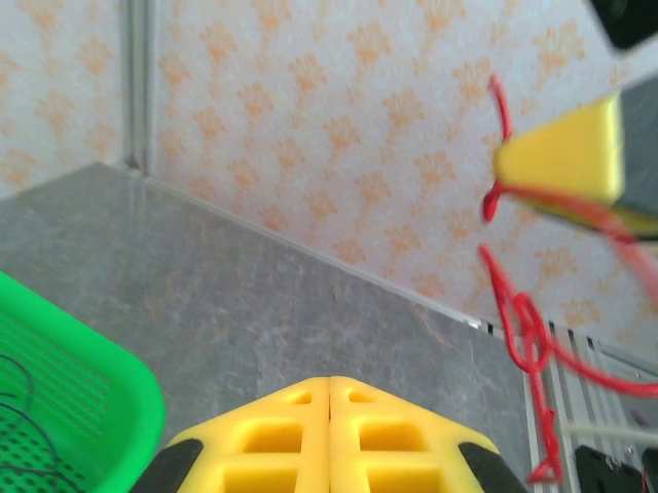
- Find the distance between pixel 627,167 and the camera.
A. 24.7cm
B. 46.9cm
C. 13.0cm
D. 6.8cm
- C.
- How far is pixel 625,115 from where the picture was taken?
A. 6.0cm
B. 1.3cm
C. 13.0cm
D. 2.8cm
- C.
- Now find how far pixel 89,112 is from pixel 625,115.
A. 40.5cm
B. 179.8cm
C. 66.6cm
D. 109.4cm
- C.
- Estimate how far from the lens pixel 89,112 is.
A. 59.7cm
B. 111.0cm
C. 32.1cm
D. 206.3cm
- A.
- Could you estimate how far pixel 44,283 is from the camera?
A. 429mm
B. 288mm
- A.
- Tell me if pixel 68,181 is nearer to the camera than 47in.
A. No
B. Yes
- B.
